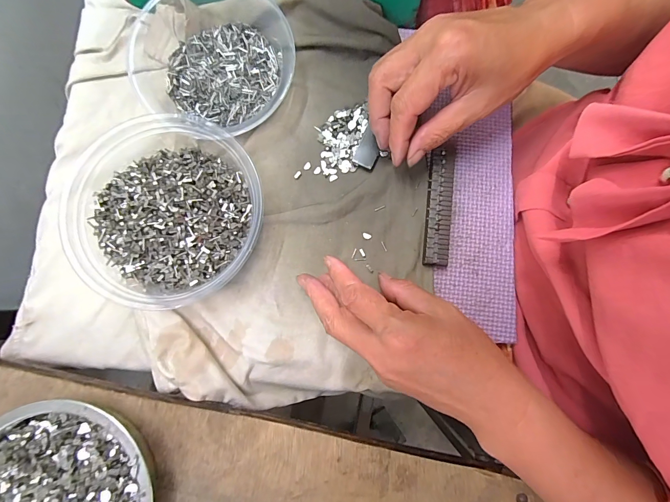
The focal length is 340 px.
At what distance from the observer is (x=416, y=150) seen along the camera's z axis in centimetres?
24.2

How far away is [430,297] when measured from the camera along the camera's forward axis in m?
0.225

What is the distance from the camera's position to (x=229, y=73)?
0.280 meters

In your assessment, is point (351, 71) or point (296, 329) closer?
point (296, 329)

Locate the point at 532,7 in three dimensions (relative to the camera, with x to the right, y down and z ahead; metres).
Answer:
(0.127, -0.157, 0.218)

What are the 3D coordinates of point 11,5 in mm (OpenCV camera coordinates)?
(-388, -295, 405)

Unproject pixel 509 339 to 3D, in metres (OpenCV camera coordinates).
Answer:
(0.137, 0.069, 0.264)

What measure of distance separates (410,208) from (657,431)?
193 mm

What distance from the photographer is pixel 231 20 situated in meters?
0.289

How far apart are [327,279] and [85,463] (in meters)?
0.188

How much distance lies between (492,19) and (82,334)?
0.373 m

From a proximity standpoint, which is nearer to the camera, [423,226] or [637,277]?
[637,277]

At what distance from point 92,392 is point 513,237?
336 mm

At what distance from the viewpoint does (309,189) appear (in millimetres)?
281

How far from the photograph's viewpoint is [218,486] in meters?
0.223

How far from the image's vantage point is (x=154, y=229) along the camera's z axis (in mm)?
233

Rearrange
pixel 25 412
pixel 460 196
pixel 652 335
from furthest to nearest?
pixel 460 196
pixel 25 412
pixel 652 335

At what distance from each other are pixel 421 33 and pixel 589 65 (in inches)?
6.51

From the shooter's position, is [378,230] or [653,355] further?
[378,230]

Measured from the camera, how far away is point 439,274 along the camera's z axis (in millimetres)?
273

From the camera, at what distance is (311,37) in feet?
0.934

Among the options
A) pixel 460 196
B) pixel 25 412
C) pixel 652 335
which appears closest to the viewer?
pixel 652 335

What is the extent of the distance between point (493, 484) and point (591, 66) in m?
0.327
